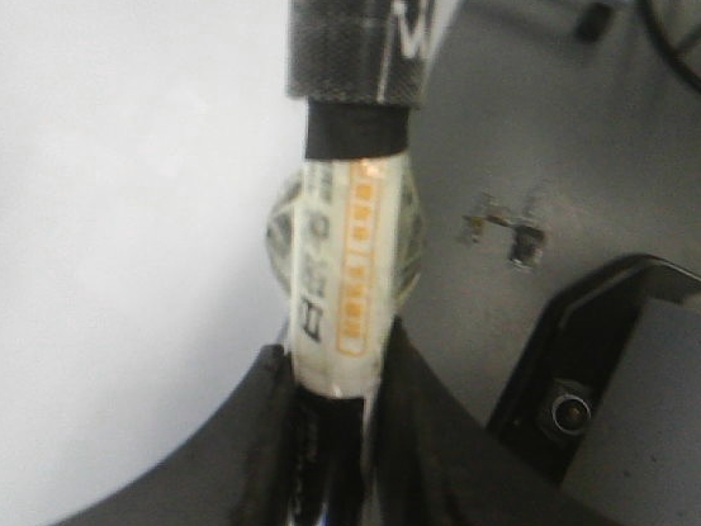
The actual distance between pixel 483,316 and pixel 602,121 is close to 0.377 m.
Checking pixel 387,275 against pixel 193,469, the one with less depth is pixel 193,469.
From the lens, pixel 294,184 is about 0.101 m away.
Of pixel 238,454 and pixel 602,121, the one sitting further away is pixel 602,121.
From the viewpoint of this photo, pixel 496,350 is 1.015 m away.
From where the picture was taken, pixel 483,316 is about 1.022 m away.
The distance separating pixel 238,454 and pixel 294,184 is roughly 0.044 m.
